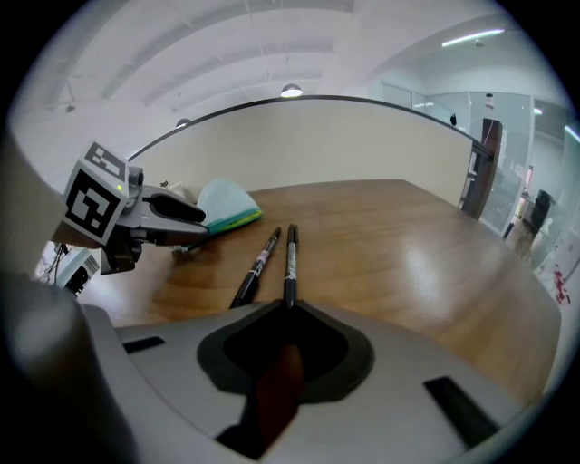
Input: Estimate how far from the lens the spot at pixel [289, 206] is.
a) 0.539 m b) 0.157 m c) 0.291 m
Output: c)
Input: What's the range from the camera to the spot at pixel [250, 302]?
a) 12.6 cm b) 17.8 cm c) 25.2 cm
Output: a)
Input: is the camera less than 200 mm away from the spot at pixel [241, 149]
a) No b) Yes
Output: a)
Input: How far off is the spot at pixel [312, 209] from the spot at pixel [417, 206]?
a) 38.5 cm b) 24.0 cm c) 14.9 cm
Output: b)
